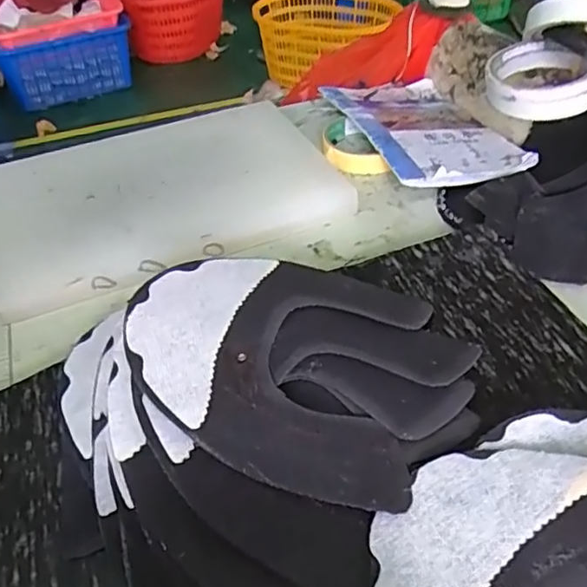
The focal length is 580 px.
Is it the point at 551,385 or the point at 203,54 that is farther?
the point at 203,54

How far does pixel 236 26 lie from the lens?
2156 mm

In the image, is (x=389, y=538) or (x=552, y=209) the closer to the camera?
(x=389, y=538)

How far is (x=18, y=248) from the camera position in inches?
20.19

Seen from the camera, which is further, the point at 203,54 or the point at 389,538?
the point at 203,54

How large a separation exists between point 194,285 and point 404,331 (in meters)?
0.134

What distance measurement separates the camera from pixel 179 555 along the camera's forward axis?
265mm

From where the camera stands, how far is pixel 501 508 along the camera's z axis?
26.6 cm

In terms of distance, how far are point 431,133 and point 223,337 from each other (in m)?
0.328

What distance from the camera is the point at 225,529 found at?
0.266 meters

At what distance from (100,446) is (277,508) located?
4.37 inches

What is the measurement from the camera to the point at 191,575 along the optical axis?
0.856 ft

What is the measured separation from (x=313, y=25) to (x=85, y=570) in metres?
2.048

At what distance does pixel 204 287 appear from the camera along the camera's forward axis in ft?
1.201

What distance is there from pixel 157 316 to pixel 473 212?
0.911ft

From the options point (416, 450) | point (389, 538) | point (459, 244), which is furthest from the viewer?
point (459, 244)

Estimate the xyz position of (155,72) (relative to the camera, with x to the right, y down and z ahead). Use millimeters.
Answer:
(-555, -889, 2327)

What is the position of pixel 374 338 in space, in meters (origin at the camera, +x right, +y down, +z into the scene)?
(0.048, 0.027, 0.345)

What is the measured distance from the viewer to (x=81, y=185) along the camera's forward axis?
0.516 meters

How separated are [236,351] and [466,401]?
0.131 metres

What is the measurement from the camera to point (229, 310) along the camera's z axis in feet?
1.155

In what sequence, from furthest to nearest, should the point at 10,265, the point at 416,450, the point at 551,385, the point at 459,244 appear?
the point at 10,265 > the point at 459,244 > the point at 551,385 > the point at 416,450

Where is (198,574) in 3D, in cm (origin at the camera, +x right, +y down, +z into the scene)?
(-4.2, 12.6, 26.1)
